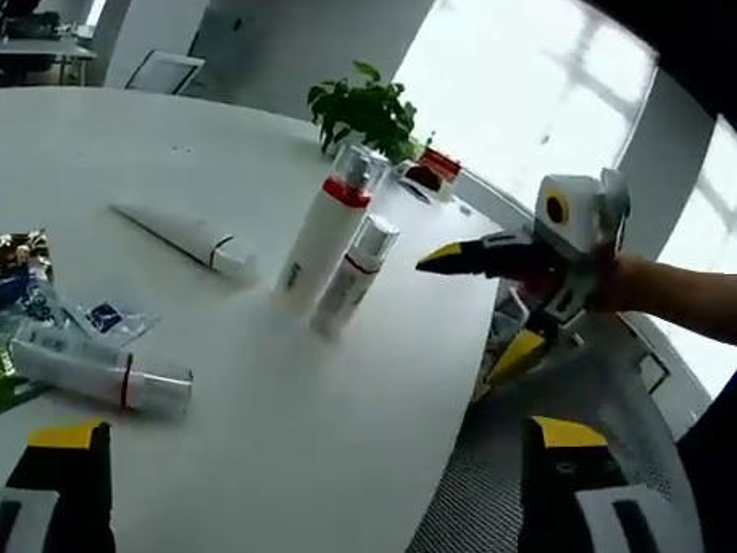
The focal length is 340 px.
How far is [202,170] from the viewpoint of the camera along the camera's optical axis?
0.50 meters

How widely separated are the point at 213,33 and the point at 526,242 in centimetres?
386.1

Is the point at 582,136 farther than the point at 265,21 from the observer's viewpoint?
No

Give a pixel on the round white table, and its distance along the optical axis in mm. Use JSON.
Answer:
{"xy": [279, 432], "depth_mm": 213}

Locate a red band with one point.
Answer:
(126, 376)

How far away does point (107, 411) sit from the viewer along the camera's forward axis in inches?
5.89

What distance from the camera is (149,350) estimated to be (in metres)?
0.20

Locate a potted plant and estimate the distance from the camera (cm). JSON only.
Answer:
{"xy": [370, 110], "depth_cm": 95.2}

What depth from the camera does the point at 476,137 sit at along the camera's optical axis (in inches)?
91.09

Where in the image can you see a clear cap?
(374,239)

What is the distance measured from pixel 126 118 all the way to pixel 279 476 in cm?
75.6

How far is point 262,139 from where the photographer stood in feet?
2.83

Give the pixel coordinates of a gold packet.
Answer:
(18, 255)

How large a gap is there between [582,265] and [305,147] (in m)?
0.96

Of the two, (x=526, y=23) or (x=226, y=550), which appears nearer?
(x=226, y=550)

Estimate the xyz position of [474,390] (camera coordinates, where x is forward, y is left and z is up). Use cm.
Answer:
(37.9, -13.1, -13.5)

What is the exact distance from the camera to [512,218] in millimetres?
2344

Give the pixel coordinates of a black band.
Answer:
(223, 250)

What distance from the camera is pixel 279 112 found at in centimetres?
271.5

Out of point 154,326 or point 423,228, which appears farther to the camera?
point 423,228

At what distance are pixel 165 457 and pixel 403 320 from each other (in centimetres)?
32.3

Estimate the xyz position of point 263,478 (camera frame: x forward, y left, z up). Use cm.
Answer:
(17.8, 6.1, -12.6)

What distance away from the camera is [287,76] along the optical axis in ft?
8.49
